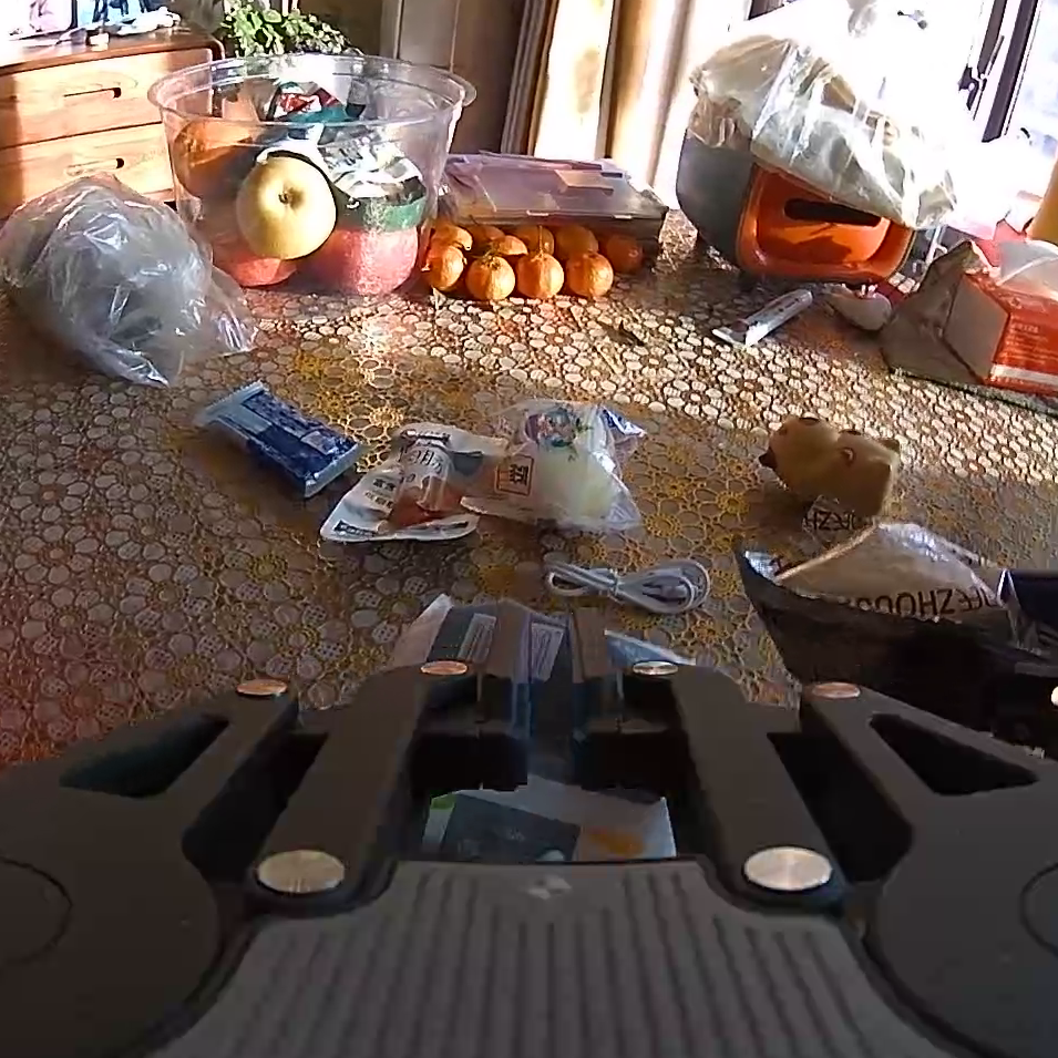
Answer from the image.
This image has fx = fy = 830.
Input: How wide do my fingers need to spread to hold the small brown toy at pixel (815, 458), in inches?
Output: 1.6in
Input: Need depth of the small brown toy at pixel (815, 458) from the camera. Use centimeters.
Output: 43.4cm
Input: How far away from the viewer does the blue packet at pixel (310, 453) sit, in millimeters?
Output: 416mm
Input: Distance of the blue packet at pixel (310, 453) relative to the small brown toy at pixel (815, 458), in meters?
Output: 0.267m
